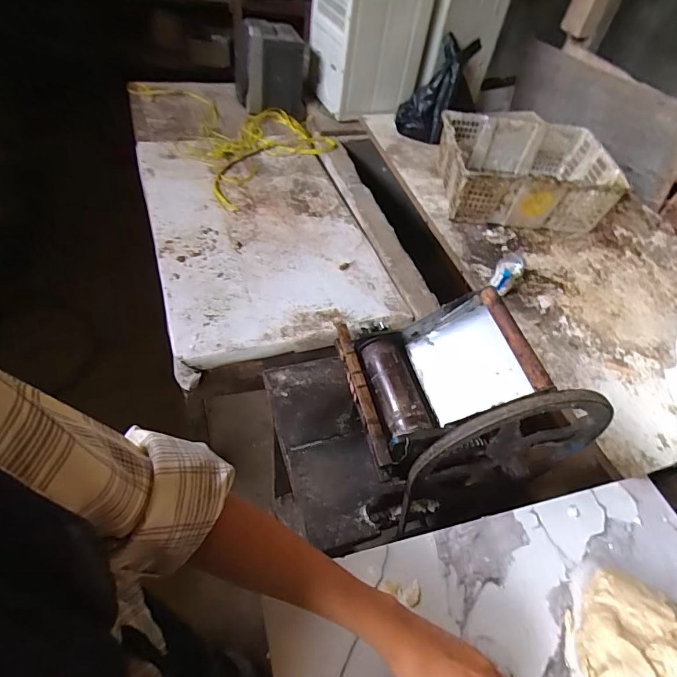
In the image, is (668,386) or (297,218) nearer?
(668,386)

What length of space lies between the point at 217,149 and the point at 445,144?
72.3 cm

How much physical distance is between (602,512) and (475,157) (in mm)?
1239

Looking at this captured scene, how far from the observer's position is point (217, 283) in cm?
103.9

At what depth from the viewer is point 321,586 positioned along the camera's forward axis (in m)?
0.369

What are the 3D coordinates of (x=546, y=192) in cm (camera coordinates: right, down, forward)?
(56.0, -39.4, 118.1)

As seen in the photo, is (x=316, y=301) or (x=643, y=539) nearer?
(x=643, y=539)

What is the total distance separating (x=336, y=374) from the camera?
88.6 centimetres

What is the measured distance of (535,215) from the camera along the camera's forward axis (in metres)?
1.241

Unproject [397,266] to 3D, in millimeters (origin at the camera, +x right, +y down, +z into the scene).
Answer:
(155, -190, 1155)

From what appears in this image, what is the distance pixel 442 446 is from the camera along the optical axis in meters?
0.484

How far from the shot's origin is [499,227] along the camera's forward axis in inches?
49.85

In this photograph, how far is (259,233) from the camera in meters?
1.179

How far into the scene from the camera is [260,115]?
5.182 feet

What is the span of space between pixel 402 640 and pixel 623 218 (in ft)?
4.690

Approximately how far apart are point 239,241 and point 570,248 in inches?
36.27

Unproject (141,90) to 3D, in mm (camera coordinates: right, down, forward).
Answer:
(-713, -899, 1591)

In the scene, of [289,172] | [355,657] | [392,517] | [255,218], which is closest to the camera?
[355,657]

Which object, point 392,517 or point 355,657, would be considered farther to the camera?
point 392,517

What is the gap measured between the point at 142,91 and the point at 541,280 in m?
1.510

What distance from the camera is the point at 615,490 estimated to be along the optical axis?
544mm

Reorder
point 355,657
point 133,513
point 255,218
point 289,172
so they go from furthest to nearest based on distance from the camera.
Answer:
point 289,172 → point 255,218 → point 355,657 → point 133,513

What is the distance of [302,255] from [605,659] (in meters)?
0.955
